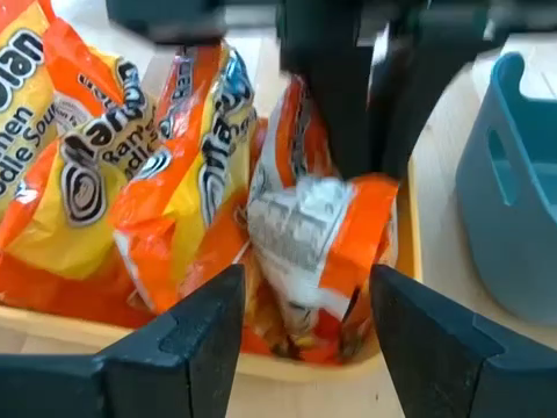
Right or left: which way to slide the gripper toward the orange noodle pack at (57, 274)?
left
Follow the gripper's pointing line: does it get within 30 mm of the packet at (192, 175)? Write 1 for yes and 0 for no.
0
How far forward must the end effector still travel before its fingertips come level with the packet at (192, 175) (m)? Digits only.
0.018
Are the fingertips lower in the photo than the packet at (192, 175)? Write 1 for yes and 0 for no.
1
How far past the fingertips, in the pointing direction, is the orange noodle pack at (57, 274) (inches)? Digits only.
0.4
